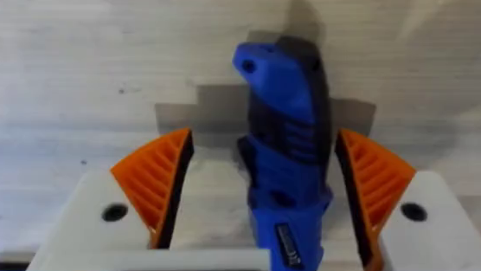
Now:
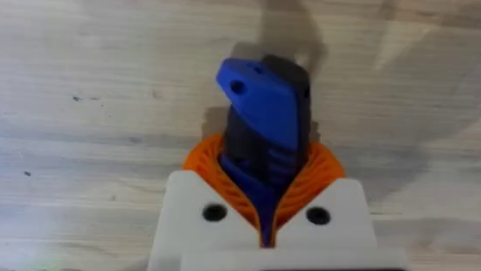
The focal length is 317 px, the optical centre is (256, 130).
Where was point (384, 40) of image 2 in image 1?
[399, 15]
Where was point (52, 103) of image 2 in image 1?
[102, 97]
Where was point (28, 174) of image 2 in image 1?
[85, 163]
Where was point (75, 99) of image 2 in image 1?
[121, 91]
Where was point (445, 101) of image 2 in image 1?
[468, 72]
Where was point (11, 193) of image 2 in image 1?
[70, 182]
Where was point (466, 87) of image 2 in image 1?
out of view
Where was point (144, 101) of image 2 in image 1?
[180, 90]
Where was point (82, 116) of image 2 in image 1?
[128, 107]
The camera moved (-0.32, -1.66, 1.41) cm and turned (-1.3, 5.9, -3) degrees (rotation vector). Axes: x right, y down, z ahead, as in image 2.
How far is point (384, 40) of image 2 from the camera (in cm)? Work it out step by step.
In image 1: (399, 15)
Lens distortion: small
With the camera's turn undone = (399, 15) rotated by (1.3, -5.9, 3) degrees = (368, 18)
Shift in y = 18 - 40 = -22 px
Pixels from centre = 18 - 130 = -112 px
Depth = (focal length * move down - pixels from centre * move ahead) / shift = (317 * (-1.66) - (-112) * 1.41) / (-22) = (-526.22 - (-157.92)) / (-22) = -368.3 / (-22) = 16.7 cm
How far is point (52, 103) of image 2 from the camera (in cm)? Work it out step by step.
In image 1: (102, 97)
Lens distortion: small
With the camera's turn undone = (102, 97) rotated by (1.3, -5.9, 3) degrees = (61, 78)
Shift in y = 78 - 103 = -25 px
Pixels from centre = 78 - 130 = -52 px
Depth = (focal length * move down - pixels from centre * move ahead) / shift = (317 * (-1.66) - (-52) * 1.41) / (-25) = (-526.22 - (-73.32)) / (-25) = -452.9 / (-25) = 18.1 cm
